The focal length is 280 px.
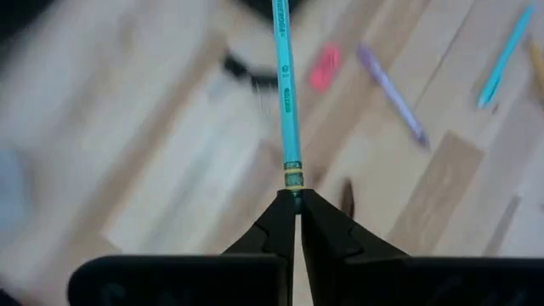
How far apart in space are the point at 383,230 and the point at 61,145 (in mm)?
372

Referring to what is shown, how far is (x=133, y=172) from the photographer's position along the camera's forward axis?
30.7 cm

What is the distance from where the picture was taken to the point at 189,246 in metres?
0.294

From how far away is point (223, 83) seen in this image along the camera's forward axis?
318 mm

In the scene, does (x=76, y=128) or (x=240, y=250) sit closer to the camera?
(x=240, y=250)

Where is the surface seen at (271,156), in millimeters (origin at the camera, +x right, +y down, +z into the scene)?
(-3, 1, 305)

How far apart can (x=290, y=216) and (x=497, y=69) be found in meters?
0.360

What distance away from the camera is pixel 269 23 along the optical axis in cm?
32.7

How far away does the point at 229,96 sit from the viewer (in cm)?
31.6

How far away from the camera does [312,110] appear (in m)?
0.311

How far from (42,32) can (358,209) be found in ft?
1.404

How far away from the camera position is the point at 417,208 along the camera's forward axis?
0.293 meters

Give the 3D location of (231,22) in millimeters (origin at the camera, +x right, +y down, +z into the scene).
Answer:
(-51, -159, 329)

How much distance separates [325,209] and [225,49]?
0.940 feet

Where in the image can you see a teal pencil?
(285,101)

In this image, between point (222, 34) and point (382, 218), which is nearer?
point (382, 218)

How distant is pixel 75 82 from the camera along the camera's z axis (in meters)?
0.323

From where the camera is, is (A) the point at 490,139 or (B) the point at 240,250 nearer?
(B) the point at 240,250
